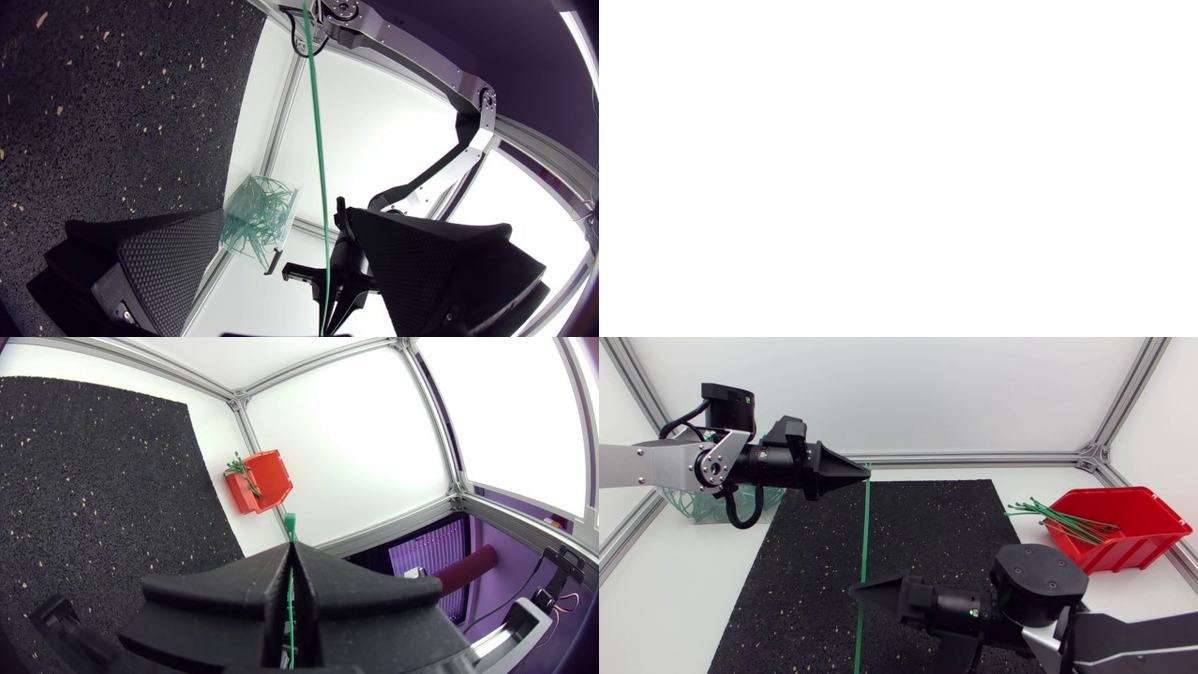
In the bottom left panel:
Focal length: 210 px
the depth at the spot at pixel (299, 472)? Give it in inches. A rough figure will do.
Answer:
33 inches.
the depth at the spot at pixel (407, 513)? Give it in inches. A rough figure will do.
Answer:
30 inches.
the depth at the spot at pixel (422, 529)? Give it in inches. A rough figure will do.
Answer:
92 inches.
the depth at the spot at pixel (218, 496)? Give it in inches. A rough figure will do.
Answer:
19 inches.
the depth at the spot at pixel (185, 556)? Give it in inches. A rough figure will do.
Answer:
12 inches.
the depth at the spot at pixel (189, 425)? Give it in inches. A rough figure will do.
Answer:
18 inches.
